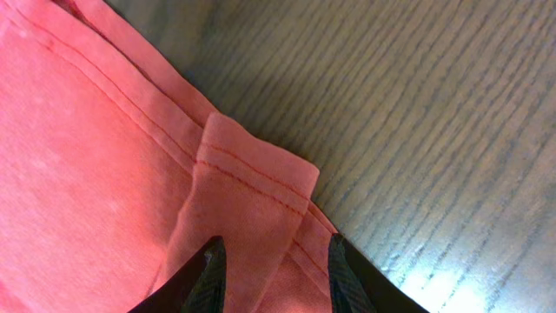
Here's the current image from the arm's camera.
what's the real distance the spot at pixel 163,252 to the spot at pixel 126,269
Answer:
0.8 inches.
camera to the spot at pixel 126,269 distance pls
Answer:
5.1 inches.
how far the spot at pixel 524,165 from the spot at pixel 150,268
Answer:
6.3 inches.
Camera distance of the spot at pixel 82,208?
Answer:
5.2 inches.
